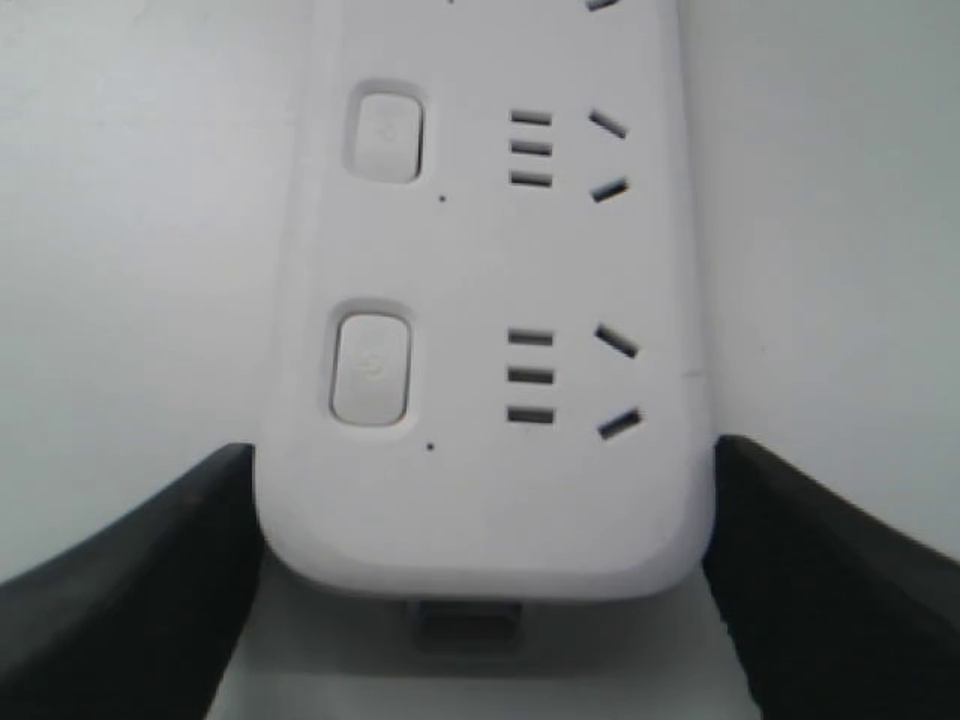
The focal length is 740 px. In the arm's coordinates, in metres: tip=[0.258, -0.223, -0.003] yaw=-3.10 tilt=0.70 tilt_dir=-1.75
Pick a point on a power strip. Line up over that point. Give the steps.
Power strip: at (488, 428)
Where the gripper would land: (487, 523)
Gap right in the picture ≈ -0.002 m
Gap up in the picture ≈ 0.013 m
Picture right, in the arm's axes = (cos(yaw), sin(yaw)) = (cos(-3.10), sin(-3.10)) = (-0.999, -0.042)
Picture up, in the arm's axes = (-sin(yaw), cos(yaw)) = (0.042, -0.999)
Move = gap right × picture right + gap up × picture up = -0.002 × (-0.999, -0.042) + 0.013 × (0.042, -0.999) = (0.003, -0.013) m
Goal = tip + move = (0.258, -0.223) + (0.003, -0.013) = (0.261, -0.236) m
Distance to move = √(0.003² + (-0.013)²) = 0.013 m
Lined up before moving (within 0.02 m)? 0.013 < 0.02, so yes
